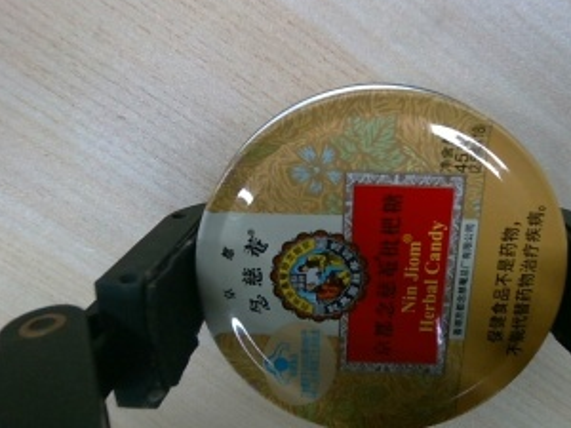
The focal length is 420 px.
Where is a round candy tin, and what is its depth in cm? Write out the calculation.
Location: (383, 244)
Edge pixels: (196, 255), (564, 255)
Size in the image = 564 - 196 = 368 px
Physical size ≈ 6.1 cm
Depth = focal length * physical size / size in the image = 420 * 6.1 / 368 = 7.0 cm
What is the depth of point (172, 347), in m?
0.07
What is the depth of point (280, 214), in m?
0.07
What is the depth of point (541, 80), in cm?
9.1
